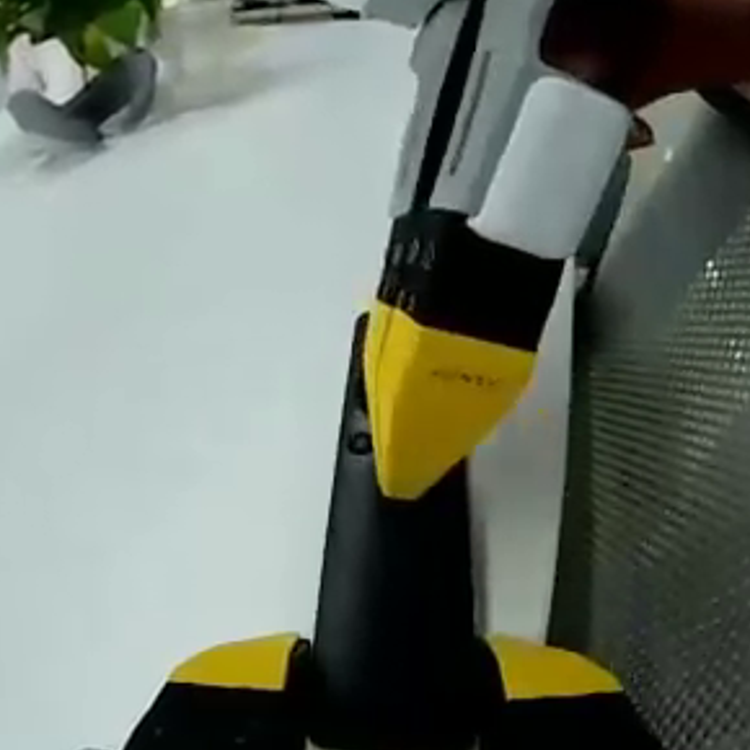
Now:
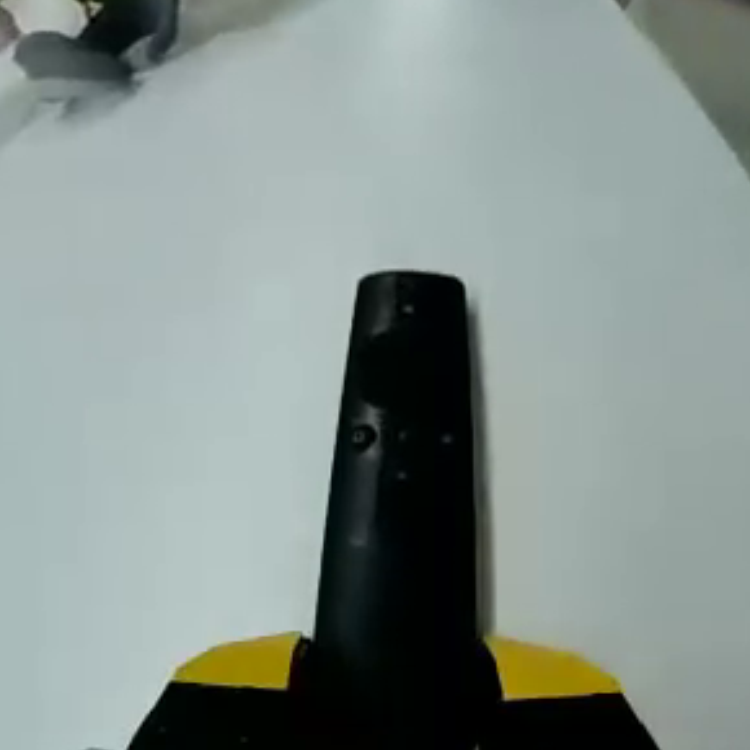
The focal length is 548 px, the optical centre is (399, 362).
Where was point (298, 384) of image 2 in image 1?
[52, 392]
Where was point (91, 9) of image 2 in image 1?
[88, 73]
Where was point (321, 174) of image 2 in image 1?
[167, 240]
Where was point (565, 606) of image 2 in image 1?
[119, 598]
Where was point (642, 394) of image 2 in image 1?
[289, 447]
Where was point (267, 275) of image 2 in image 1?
[82, 313]
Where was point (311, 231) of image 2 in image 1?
[129, 284]
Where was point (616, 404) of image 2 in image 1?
[258, 451]
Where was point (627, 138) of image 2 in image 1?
hidden
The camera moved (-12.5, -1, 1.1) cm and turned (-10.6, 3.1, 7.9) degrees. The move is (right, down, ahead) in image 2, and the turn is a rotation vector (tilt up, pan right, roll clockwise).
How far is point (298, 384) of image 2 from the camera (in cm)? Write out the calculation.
In image 1: (52, 392)
Lens distortion: too large to triangulate
Depth ~ 18.2 cm
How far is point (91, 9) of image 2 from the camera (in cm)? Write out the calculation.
In image 1: (88, 73)
Lens distortion: too large to triangulate
Depth ~ 39.9 cm
